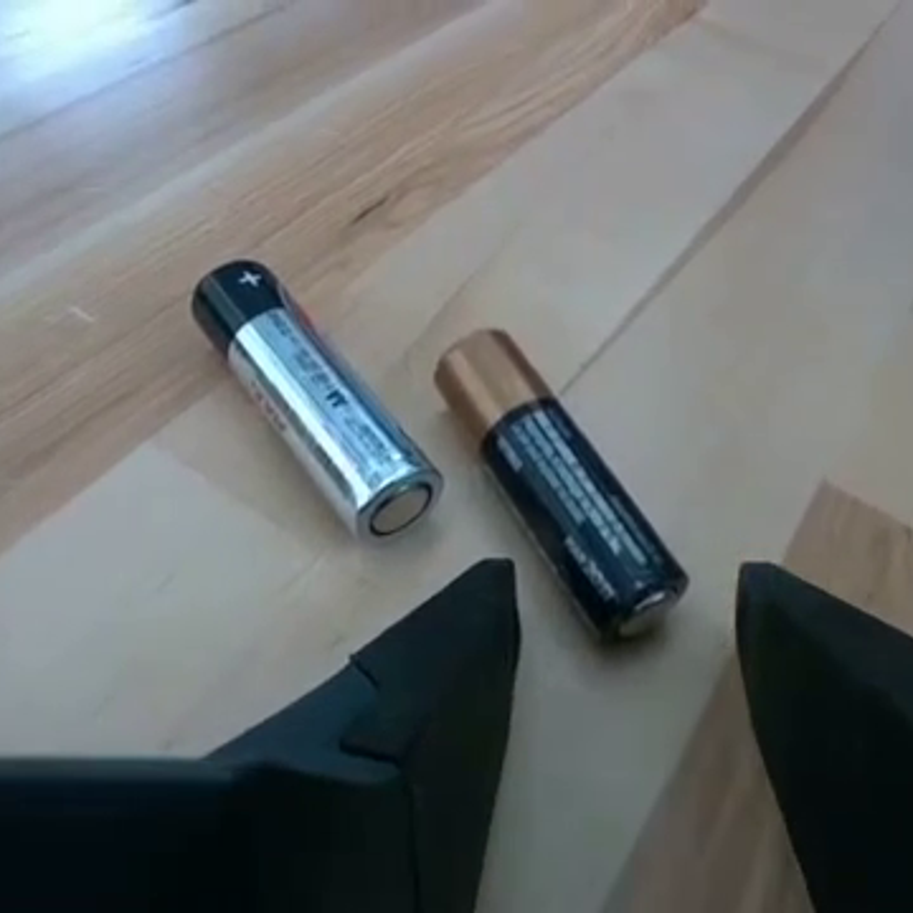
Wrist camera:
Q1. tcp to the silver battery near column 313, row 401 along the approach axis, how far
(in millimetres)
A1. 12 mm

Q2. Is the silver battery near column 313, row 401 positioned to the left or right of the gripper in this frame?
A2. left

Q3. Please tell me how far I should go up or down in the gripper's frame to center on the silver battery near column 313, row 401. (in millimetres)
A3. up by 25 mm

